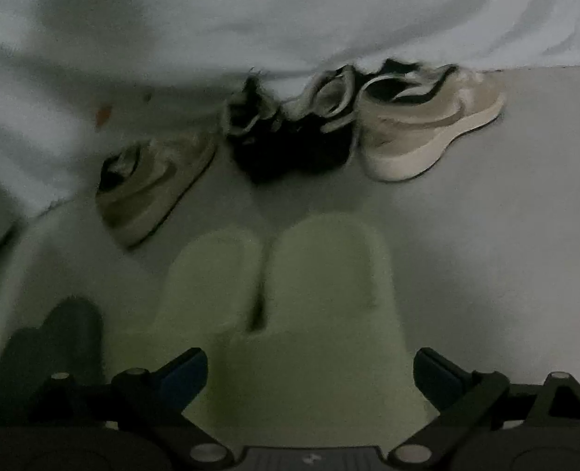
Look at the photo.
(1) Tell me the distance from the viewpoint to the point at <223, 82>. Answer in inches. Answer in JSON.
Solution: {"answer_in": 21.8}
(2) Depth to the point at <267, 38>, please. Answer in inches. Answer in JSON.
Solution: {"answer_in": 19.7}
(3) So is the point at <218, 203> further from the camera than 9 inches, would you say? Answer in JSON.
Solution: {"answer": true}
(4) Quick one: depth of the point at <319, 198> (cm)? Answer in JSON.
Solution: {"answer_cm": 36.8}
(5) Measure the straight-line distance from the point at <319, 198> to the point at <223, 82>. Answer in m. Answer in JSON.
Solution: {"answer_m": 0.328}
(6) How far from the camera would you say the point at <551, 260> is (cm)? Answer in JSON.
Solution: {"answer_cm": 21.9}
